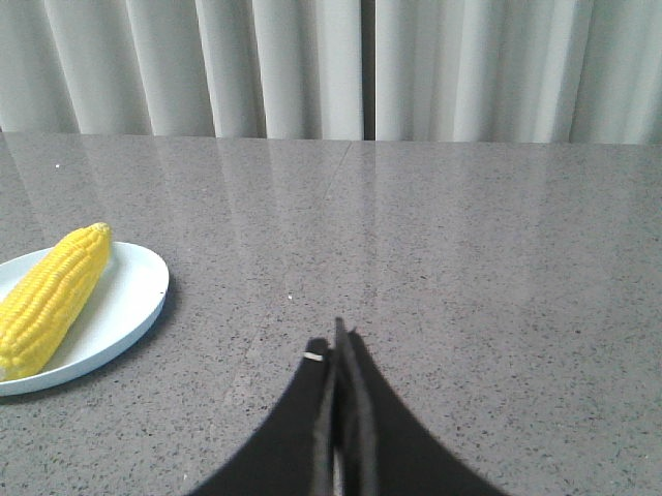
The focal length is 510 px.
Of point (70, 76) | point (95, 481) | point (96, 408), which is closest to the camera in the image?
point (95, 481)

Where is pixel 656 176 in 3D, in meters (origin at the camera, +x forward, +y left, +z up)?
(0.606, -0.388, 0.071)

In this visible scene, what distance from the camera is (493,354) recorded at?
1.179ft

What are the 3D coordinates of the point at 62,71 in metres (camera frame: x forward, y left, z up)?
(0.841, 0.434, 0.269)

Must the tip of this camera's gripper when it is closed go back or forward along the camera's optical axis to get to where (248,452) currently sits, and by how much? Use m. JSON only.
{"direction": "back", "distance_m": 0.045}

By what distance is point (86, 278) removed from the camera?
41.7 centimetres

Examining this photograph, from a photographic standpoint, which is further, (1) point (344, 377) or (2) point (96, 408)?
(2) point (96, 408)

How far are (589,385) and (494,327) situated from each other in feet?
0.244

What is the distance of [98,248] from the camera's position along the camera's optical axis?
444 mm

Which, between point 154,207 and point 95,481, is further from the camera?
point 154,207

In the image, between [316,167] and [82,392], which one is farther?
[316,167]

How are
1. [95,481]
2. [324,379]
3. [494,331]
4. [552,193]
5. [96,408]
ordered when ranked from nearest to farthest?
1. [324,379]
2. [95,481]
3. [96,408]
4. [494,331]
5. [552,193]

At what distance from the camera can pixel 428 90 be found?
0.743m

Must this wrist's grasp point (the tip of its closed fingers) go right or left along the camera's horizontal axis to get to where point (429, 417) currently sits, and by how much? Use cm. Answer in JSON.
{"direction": "right", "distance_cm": 6.0}

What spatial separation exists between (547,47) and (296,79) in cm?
35.1

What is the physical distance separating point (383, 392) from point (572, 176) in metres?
0.611

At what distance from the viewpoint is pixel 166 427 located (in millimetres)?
319

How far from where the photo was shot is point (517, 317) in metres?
0.394

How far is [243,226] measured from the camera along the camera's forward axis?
0.546 metres

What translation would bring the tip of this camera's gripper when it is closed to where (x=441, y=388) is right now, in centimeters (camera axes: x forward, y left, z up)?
(21.9, -7.1, -6.8)

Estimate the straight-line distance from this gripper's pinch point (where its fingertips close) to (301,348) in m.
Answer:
0.264

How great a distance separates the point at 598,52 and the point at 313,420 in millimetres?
749

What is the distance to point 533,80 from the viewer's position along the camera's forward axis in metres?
0.704

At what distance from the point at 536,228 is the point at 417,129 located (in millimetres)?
316

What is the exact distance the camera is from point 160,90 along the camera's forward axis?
0.806 m

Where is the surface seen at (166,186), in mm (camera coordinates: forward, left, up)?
(652, 207, 63)

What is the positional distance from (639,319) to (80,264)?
1.441 ft
